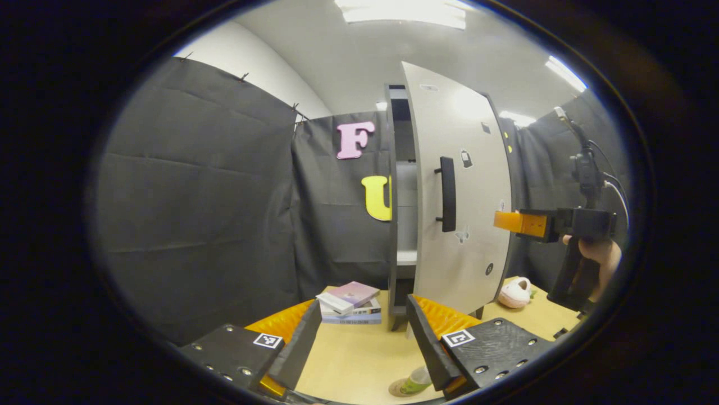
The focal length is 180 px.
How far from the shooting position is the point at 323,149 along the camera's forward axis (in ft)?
4.00

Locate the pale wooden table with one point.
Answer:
(348, 359)

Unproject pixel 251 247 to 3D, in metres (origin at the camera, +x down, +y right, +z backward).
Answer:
(0.263, -0.583, -0.827)

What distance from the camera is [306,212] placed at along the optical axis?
1.13 m

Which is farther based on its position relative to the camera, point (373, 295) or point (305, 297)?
point (305, 297)

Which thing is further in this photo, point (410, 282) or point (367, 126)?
point (367, 126)

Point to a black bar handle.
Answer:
(447,194)

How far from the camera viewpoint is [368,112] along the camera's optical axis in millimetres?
1238

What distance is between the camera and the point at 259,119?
897 millimetres

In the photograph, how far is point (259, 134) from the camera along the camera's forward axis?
35.95 inches

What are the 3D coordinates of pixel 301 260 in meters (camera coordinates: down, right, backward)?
(0.419, -0.373, -1.089)

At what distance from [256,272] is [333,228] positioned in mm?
566

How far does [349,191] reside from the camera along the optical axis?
114.1 cm

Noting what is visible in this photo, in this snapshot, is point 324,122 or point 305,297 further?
point 324,122

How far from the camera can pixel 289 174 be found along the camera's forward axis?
1159 millimetres

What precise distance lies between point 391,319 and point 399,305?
0.15 m

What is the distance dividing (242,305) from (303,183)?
96.3cm

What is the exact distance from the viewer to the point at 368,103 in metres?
2.58

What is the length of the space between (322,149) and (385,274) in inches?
41.46
